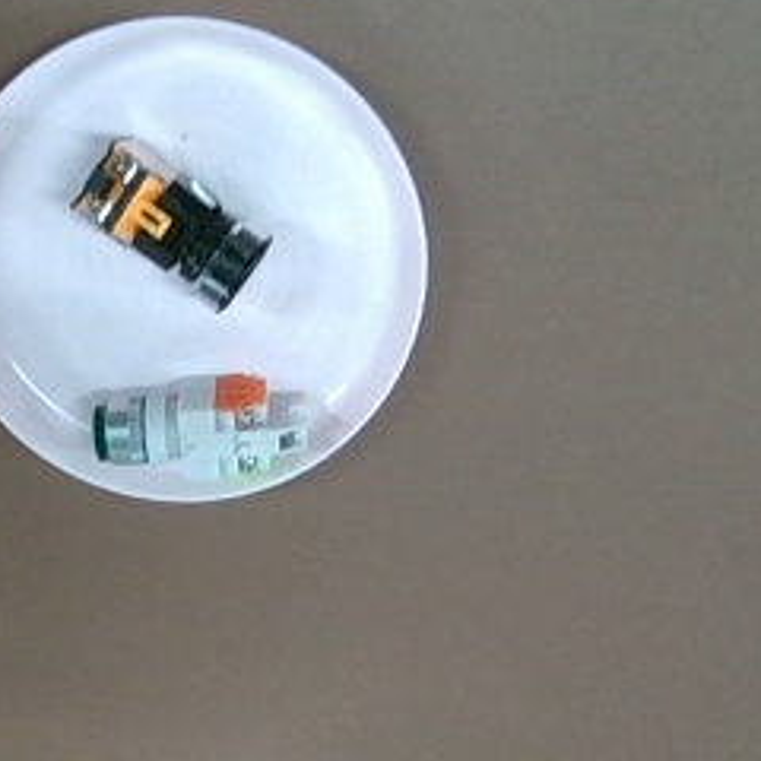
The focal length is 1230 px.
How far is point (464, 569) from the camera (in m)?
0.53
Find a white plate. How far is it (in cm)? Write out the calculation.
Location: (58, 312)
Opposite edges: (182, 17), (182, 499)
Apparent size = 499 - 17 = 482 px
Physical size: about 18.1 cm
Depth = focal length * physical size / apparent size = 1230 * 18.1 / 482 = 46.2 cm
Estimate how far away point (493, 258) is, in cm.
47.2
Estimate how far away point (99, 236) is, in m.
0.47
